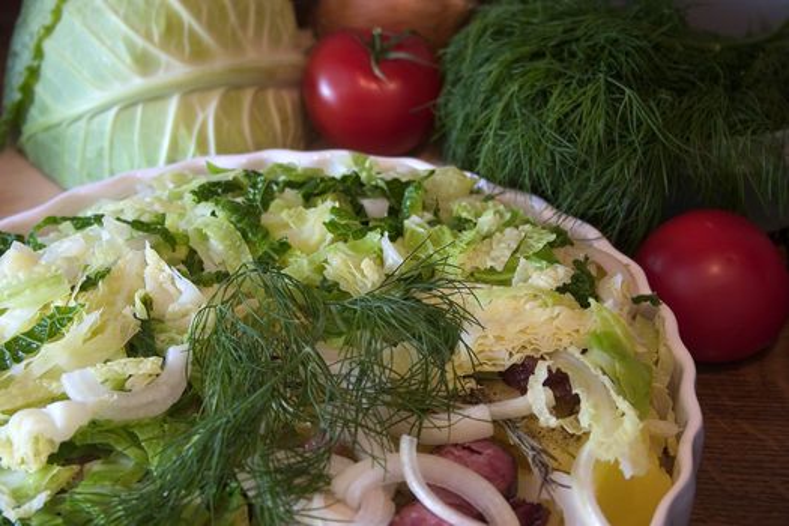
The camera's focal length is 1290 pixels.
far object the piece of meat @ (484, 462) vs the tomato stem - The tomato stem.
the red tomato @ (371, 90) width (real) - 0.074 meters.
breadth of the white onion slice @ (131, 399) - 0.010 meters.
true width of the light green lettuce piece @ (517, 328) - 0.028 meters.
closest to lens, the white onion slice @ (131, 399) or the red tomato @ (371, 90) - The white onion slice.
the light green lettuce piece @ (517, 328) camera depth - 0.511 meters.
